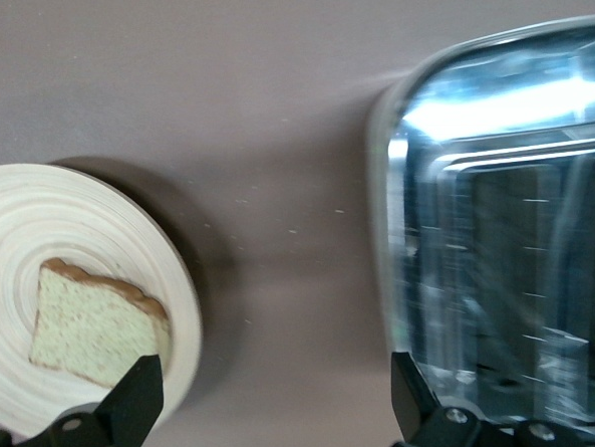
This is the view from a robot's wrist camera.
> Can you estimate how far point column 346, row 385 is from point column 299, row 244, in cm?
Around 16.4 cm, point to point.
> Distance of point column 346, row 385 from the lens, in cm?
Maybe 41.5 cm.
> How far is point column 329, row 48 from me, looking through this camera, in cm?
Point column 329, row 48 sits about 33.1 cm away.
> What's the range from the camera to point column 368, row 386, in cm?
It's about 41.2 cm away.
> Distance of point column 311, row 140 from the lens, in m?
The camera is 0.353 m from point column 311, row 140.
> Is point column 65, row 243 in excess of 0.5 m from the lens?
no
